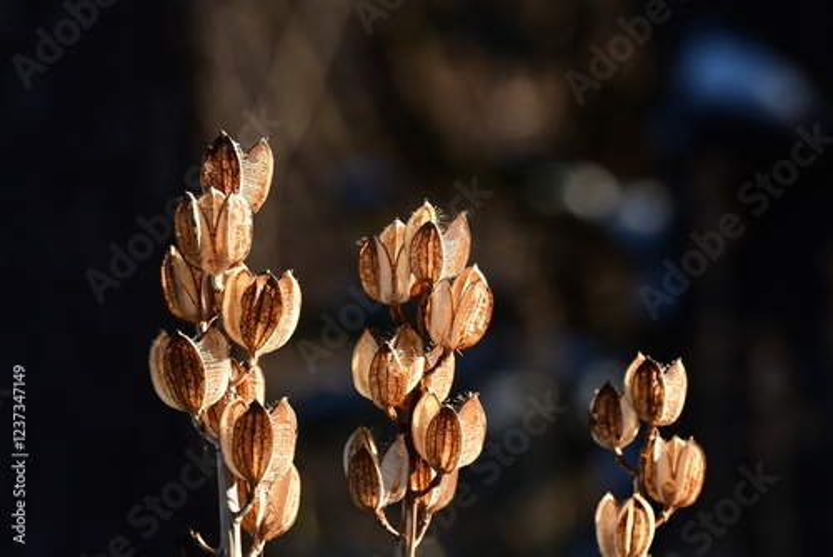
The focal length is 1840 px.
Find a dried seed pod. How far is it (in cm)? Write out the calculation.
Pixel: (260, 309)
Opposite edges: (257, 275), (265, 352)
Span in the image = sqrt((265 - 257)**2 + (352 - 275)**2) = 77 px
Physical span ~ 4.2 cm
Depth = focal length * physical span / span in the image = 1840 * 4.2 / 77 = 100.4 cm
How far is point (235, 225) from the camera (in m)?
0.991
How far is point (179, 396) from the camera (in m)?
0.988
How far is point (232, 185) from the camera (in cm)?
103.1
